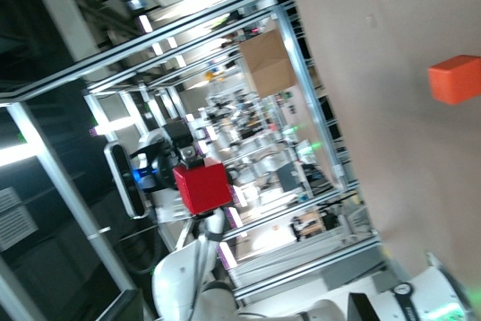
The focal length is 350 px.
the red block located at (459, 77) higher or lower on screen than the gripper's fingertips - higher
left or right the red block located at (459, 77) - right
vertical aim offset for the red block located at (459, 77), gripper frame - 5.9 in up
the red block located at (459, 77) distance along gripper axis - 12.2 in
